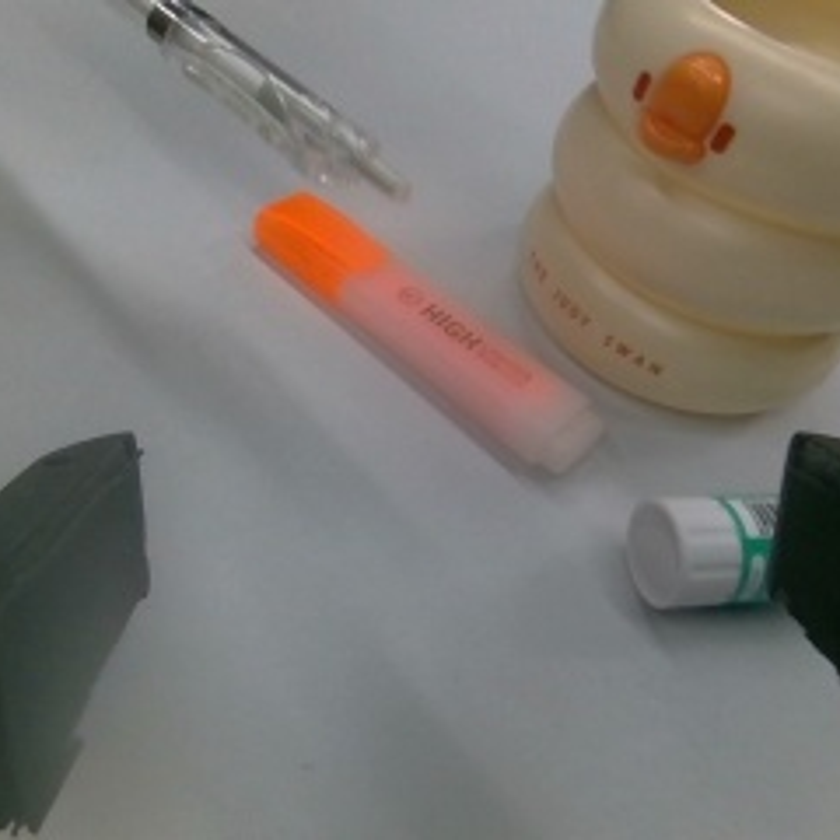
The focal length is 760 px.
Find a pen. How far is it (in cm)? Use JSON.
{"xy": [302, 127], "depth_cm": 15.5}
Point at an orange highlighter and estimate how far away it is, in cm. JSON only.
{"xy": [505, 393], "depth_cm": 19.7}
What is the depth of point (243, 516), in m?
0.178
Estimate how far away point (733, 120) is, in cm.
15.6
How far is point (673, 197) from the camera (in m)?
0.178
